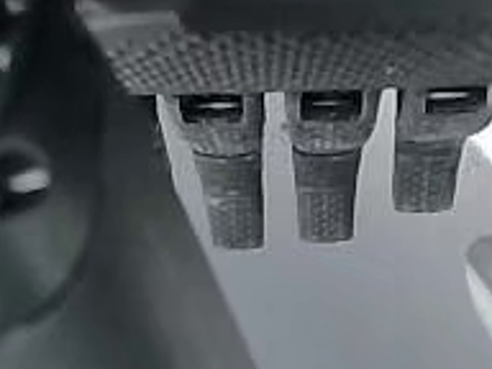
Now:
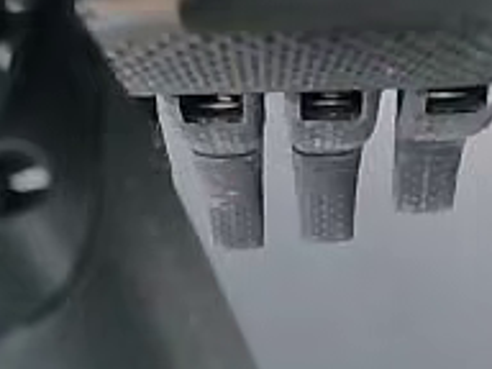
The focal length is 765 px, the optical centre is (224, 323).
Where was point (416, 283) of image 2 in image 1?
[355, 317]
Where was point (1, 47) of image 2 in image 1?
on the gripper
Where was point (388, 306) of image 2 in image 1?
[323, 345]
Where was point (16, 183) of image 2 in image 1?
on the gripper
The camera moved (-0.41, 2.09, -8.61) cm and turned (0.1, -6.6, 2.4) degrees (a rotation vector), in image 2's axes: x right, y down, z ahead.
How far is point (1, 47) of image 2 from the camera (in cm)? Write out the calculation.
Match in image 1: it moves with the camera, so can't triangulate
Depth by eye ≈ 5.4 cm
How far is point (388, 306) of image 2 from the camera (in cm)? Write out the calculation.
Match in image 1: (323, 345)
Lens distortion: small
With the camera's turn undone = (323, 345) rotated by (-0.1, 6.6, -2.4) degrees = (415, 341)
Parallax in y = 341 - 306 = 35 px
Pixels from centre = 341 - 323 = 18 px
Depth = (focal length × move down - pixels from centre × move ahead) / parallax = (765 × 2.09 - 18 × (-8.61)) / 35 = (1598.85 - (-154.98)) / 35 = 1753.83 / 35 = 50.1 cm
